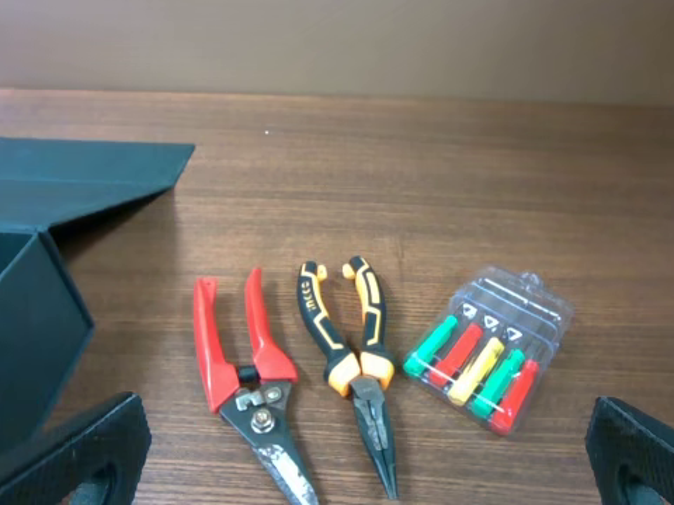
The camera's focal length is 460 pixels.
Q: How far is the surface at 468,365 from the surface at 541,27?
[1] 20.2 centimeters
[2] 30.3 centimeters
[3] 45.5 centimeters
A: 3
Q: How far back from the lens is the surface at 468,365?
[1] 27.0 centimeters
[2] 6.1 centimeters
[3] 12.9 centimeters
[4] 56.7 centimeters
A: 1
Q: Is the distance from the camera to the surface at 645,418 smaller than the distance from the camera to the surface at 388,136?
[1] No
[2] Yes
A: 2
